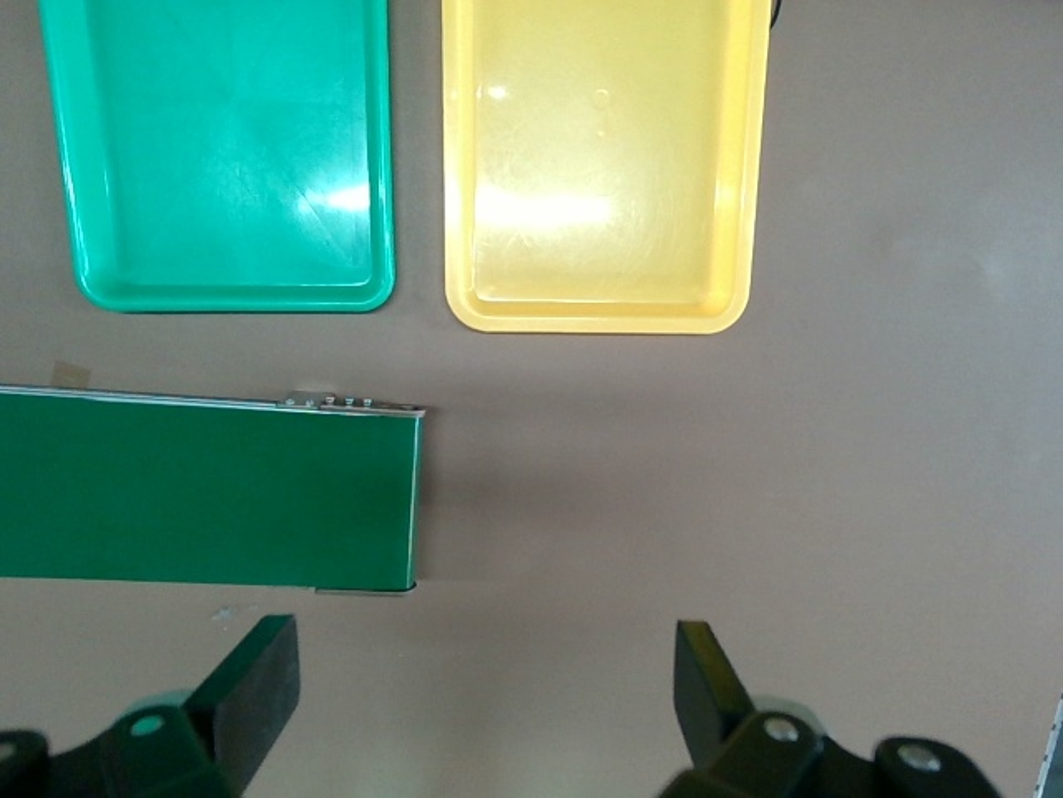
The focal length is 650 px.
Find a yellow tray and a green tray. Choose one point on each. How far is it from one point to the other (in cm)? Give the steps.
Yellow tray: at (603, 117), depth ≈ 54.6 cm
Green tray: at (223, 125), depth ≈ 51.9 cm
Difference across the image ≈ 31.3 cm
Depth difference = 54.6 − 51.9 = 2.7 cm
Distance = √(difference across the image² + depth difference²) = √(31.3² + 2.7²) = 31.4 cm
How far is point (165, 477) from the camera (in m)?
0.500
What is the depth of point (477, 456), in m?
0.591
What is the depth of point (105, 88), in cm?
50.6
